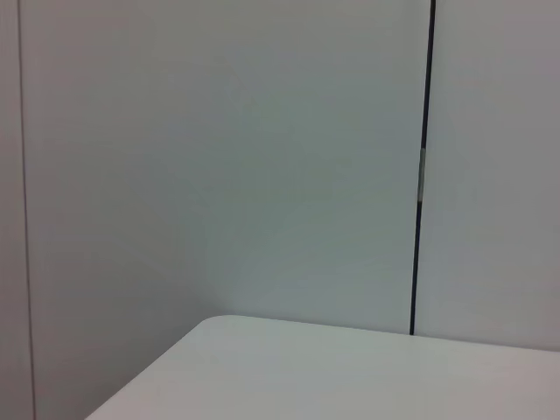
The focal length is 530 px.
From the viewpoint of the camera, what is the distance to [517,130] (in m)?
0.435

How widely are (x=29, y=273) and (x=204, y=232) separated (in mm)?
213

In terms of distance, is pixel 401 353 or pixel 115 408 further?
pixel 401 353

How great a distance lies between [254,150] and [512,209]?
229mm

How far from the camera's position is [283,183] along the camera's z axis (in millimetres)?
494

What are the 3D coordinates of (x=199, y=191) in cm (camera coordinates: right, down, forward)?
(-7.2, -2.1, 51.9)

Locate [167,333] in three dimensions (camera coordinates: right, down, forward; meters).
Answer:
(-0.110, 0.126, 0.555)

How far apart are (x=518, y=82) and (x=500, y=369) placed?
0.743 ft

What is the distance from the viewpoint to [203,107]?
0.504 metres

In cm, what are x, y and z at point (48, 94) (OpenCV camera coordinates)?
(-23.0, -12.1, 54.9)

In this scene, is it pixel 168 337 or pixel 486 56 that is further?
pixel 168 337

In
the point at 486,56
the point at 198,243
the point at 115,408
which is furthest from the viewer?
the point at 198,243

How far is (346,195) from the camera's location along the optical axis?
480 mm

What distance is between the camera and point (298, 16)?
0.466m

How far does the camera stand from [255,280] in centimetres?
51.8

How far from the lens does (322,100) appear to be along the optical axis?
18.57 inches

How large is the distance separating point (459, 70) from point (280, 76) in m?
0.151

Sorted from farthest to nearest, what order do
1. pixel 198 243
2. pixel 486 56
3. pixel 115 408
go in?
pixel 198 243 → pixel 486 56 → pixel 115 408

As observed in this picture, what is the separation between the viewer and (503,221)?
449 millimetres

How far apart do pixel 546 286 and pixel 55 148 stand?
1.585 ft

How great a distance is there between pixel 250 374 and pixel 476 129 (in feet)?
0.880

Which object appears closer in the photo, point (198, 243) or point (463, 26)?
point (463, 26)

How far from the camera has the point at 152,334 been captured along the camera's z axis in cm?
55.9
